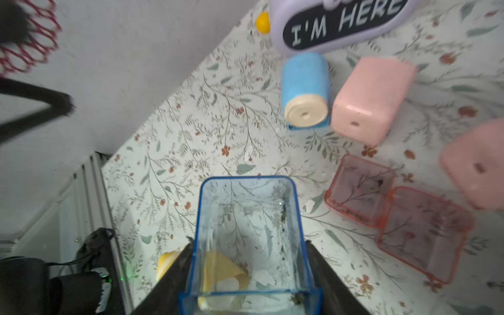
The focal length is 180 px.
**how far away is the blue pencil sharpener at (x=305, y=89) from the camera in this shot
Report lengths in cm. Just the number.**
18.9

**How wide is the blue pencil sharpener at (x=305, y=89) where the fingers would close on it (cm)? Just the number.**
5.3

